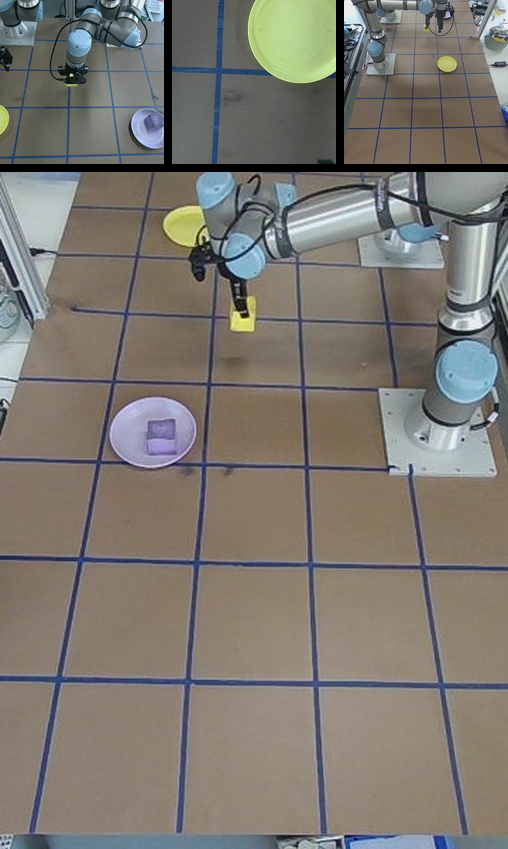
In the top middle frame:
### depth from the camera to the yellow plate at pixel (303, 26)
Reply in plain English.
Approximately 0.452 m.

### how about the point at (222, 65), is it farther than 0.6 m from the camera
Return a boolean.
false

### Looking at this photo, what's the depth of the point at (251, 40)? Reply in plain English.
The point at (251, 40) sits about 0.436 m away.

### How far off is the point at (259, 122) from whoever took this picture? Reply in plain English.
I'd say 0.476 m.

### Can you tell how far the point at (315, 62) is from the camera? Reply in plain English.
The camera is 0.464 m from the point at (315, 62).

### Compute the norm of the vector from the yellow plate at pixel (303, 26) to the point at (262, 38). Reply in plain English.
Straight line: 0.073 m.

